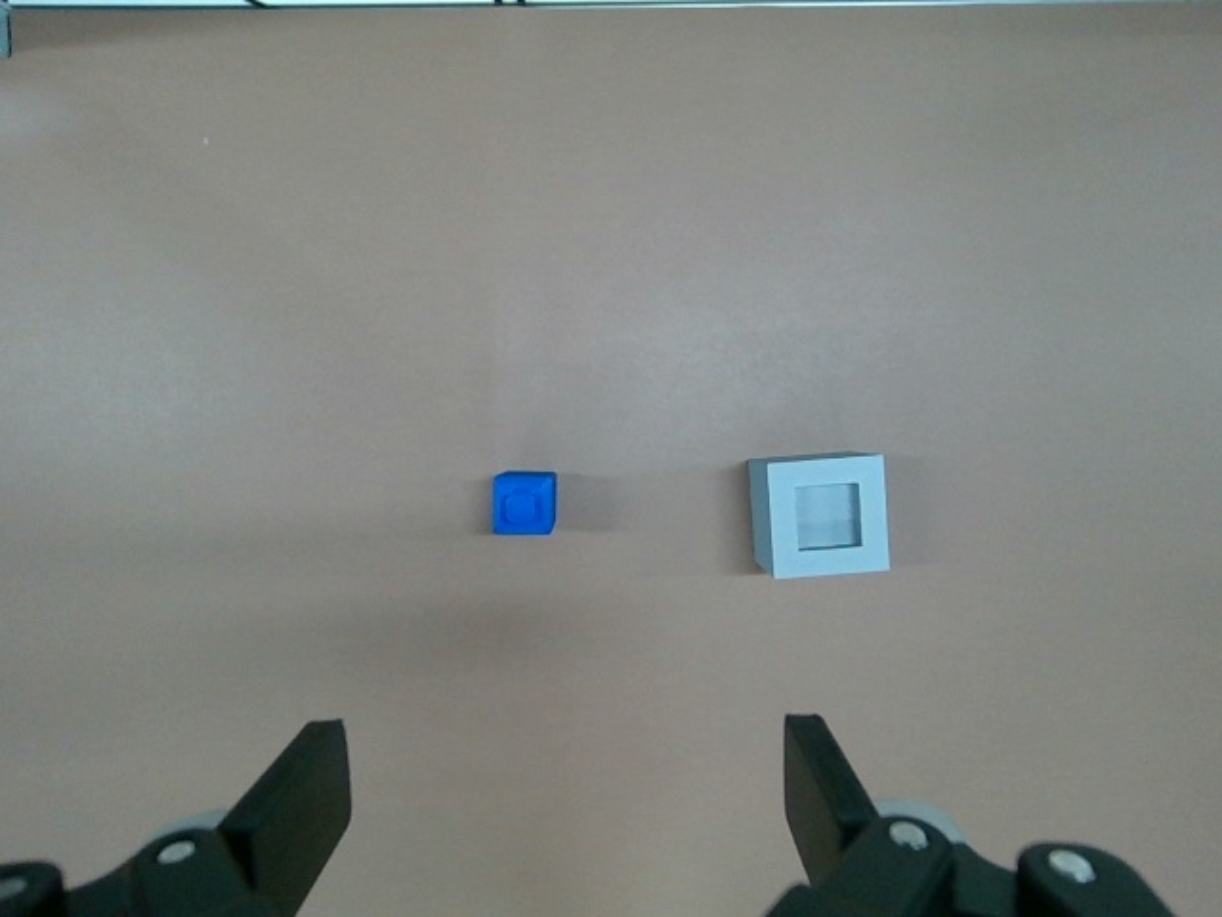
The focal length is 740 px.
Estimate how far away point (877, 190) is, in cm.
63.1
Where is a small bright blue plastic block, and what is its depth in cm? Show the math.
Location: (524, 495)
Edge pixels: (493, 502), (556, 502)
Size in the image = 556 - 493 = 63 px
Actual size: about 4.9 cm
Distance from the camera = focal length * actual size / size in the image = 740 * 4.9 / 63 = 57.6 cm
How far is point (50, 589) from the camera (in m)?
0.644
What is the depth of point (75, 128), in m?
0.622
